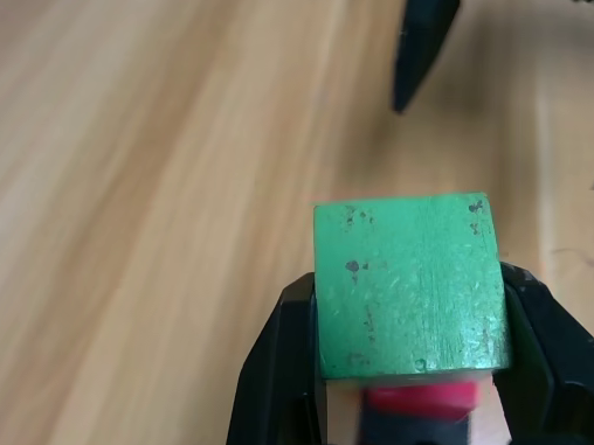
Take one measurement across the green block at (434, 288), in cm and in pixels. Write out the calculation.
Physical size ≈ 4.1 cm
Edge pixels: (316, 296), (501, 284)
Size in pixels = √((501 − 316)² + (296 − 284)²) = 185 px
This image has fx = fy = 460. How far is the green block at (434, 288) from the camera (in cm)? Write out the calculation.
Depth = focal length × physical size / size in pixels = 460 × 4.1 / 185 = 10.2 cm
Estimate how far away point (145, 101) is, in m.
0.304
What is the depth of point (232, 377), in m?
0.218
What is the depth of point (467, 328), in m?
0.099
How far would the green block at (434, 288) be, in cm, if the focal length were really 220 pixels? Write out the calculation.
Depth = focal length × physical size / size in pixels = 220 × 4.1 / 185 = 4.9 cm
